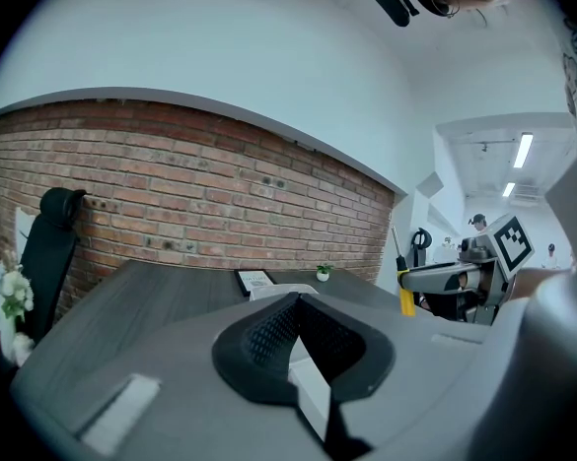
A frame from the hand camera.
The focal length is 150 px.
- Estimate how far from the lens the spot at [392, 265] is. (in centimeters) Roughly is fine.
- 111 cm
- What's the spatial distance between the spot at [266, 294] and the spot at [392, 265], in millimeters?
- 1206 mm
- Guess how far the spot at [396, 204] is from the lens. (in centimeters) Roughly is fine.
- 111 cm
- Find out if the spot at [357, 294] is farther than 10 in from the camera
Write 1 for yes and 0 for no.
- 1
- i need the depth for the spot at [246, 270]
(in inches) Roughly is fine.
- 26 in
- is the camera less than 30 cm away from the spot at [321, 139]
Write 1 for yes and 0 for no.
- 0
